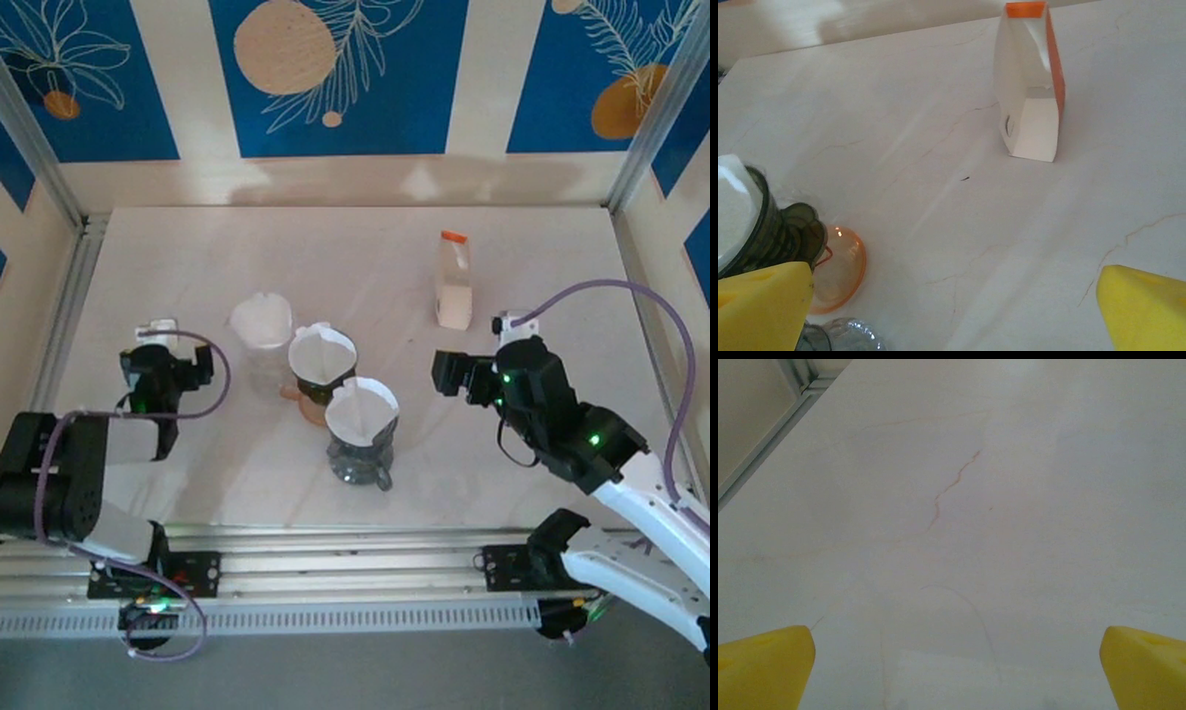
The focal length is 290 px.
fingertips to the small white carton at <1033, 94> along approach axis: 35.0 cm
the small white carton at <1033, 94> side relative to gripper (left/right): right
